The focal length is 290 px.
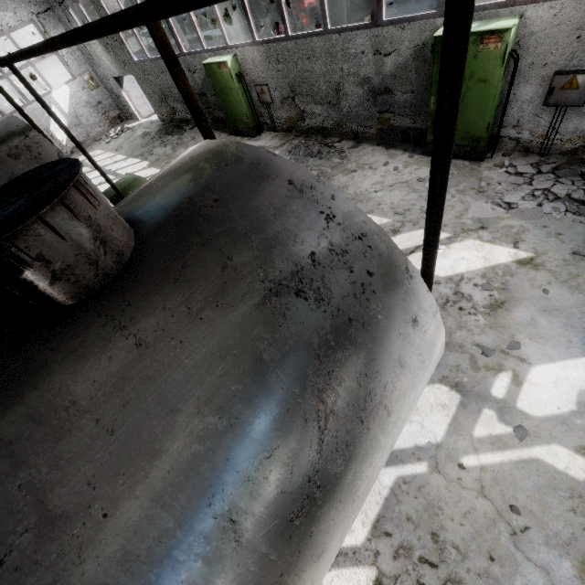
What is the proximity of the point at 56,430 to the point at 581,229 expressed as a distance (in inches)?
293

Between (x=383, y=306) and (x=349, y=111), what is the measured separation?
8.60 m

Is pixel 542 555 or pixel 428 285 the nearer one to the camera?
pixel 428 285

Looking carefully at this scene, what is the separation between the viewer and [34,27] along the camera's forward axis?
15172 mm

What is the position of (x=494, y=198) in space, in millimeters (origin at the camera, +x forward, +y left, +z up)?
(6086, -4213, 1949)

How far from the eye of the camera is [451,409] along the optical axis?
4066 mm

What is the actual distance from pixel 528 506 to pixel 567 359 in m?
2.01

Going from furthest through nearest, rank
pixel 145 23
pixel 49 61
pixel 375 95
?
pixel 49 61, pixel 375 95, pixel 145 23

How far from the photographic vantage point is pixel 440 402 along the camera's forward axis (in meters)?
4.15

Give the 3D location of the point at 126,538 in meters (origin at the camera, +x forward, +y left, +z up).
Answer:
(1.26, 0.71, -1.06)

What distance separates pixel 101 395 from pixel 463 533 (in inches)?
161

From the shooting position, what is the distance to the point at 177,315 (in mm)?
1563

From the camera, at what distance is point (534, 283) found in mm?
4797

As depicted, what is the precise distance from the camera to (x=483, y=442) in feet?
12.3

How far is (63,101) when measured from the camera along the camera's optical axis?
51.1 ft

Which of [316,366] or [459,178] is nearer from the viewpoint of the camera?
[316,366]

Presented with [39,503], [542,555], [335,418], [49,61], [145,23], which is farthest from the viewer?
[49,61]

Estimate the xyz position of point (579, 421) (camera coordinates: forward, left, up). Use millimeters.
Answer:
(3611, -3538, -1597)

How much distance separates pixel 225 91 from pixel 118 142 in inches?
345

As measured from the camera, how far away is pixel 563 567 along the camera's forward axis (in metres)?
2.97

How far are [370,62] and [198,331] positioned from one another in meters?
8.55

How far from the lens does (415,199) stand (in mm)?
6742

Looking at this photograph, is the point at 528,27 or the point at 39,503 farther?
the point at 528,27
